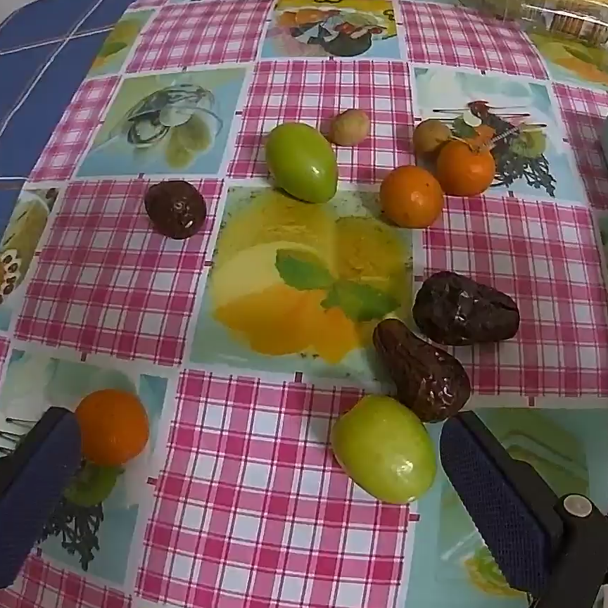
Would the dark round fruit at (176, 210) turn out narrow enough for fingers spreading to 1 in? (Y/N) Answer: N
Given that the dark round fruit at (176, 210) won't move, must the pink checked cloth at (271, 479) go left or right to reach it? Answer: left
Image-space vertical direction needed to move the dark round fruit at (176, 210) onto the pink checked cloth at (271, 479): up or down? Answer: down
